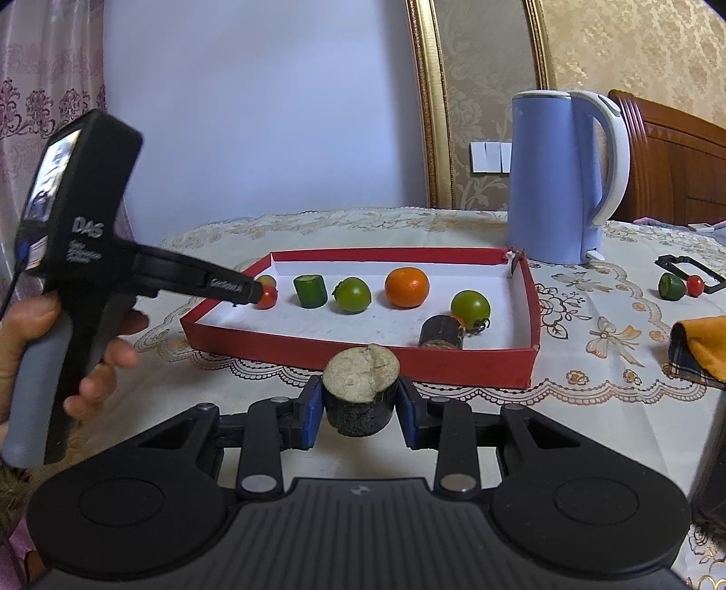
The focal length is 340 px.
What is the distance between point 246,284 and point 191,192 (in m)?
1.142

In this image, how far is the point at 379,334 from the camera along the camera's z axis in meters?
0.300

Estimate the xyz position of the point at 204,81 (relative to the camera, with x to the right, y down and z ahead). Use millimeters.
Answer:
(-541, -774, 911)

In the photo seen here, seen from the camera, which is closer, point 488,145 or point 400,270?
point 400,270

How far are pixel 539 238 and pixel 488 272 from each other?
10.8 cm

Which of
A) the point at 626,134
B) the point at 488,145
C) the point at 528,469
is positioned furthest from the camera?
the point at 488,145

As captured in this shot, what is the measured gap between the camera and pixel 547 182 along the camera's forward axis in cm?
36.1

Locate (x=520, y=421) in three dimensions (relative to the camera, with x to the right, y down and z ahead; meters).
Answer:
(0.042, 0.031, 0.077)

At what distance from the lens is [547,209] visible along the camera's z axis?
37.5 cm

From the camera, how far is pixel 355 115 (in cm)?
92.9

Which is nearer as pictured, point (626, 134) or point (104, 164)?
point (104, 164)

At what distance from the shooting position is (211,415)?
0.265 ft

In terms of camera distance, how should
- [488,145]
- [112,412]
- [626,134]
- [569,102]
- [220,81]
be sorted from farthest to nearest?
[220,81], [488,145], [569,102], [626,134], [112,412]

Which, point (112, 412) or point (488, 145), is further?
point (488, 145)

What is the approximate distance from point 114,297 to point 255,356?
0.503 feet

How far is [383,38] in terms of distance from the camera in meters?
0.796

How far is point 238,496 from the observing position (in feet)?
0.175

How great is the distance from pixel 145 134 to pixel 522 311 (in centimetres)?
139.3

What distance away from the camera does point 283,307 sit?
365mm

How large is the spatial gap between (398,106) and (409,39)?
0.222 m

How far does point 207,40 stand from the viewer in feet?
2.744

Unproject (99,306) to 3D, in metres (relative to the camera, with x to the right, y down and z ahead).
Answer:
(-0.127, 0.002, 0.130)

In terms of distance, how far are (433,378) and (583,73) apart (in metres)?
1.100
